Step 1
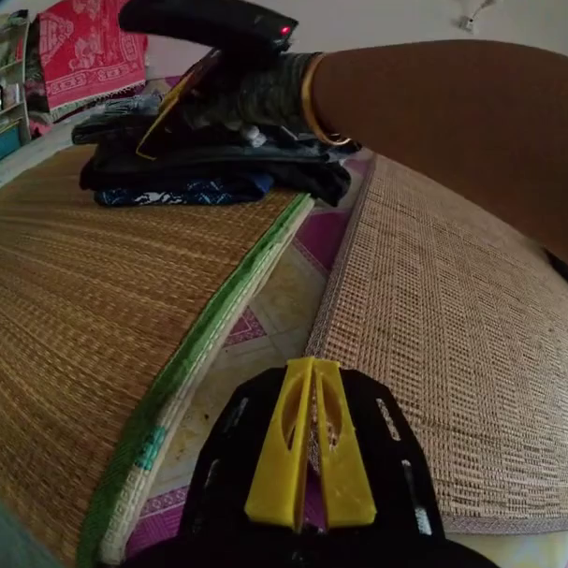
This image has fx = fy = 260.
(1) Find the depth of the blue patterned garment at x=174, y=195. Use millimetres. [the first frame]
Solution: ~426 mm
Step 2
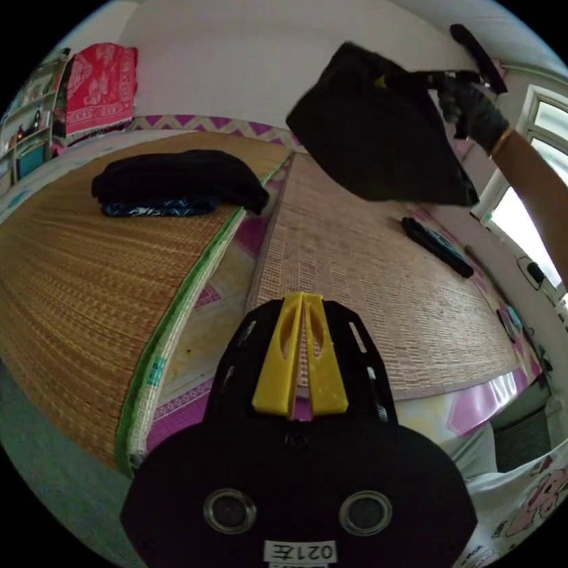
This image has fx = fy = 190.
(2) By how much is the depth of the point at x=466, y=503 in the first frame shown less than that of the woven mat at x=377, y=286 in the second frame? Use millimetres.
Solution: 300 mm
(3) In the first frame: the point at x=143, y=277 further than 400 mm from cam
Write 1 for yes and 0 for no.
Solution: 0
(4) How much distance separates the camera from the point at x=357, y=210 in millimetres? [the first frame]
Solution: ~487 mm
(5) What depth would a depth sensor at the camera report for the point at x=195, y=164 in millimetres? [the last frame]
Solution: ~430 mm
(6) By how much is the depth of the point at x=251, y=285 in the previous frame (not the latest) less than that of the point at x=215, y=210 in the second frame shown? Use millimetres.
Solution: 159 mm
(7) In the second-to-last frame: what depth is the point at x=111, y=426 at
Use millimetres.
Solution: ~174 mm
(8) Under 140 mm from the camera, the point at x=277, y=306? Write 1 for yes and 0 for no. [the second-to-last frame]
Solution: 0
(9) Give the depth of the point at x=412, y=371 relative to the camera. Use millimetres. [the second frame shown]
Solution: ~299 mm
